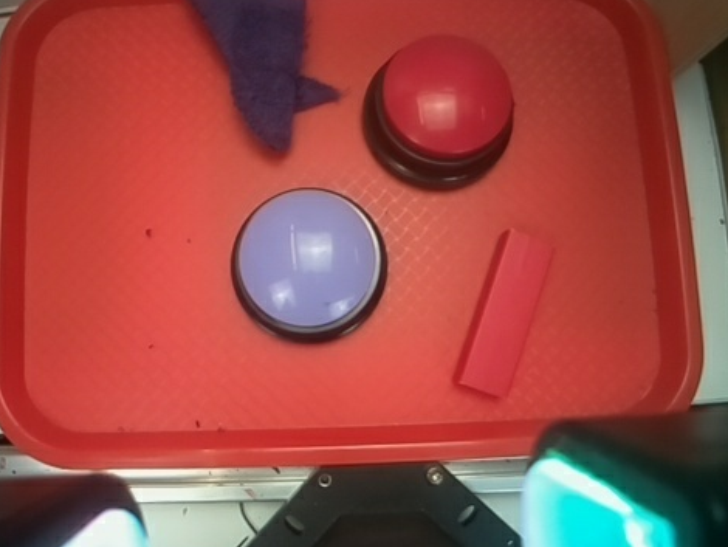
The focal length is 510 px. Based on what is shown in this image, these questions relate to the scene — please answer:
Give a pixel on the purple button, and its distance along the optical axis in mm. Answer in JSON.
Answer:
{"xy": [312, 262], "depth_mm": 274}

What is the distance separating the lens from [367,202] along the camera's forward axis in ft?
0.992

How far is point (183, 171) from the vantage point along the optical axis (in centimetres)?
30.5

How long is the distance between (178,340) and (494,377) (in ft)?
0.590

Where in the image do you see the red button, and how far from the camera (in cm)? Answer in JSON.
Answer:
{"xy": [446, 96], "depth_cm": 27.8}

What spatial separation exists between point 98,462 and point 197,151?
0.188m

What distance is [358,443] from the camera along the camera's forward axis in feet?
0.879

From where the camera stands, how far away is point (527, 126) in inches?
12.36

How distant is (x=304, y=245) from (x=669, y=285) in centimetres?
21.0

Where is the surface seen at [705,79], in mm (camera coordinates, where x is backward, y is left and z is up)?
(-322, -215, 123)

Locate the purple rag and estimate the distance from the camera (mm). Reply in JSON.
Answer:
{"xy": [259, 50], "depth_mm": 300}

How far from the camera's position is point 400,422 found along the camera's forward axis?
0.283 metres

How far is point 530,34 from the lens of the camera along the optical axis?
1.069 feet

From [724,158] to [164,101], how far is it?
13.53 inches

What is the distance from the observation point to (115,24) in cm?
32.4

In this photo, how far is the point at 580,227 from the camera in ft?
1.002

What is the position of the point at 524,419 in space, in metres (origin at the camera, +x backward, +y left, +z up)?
(-0.284, -0.091, -0.081)
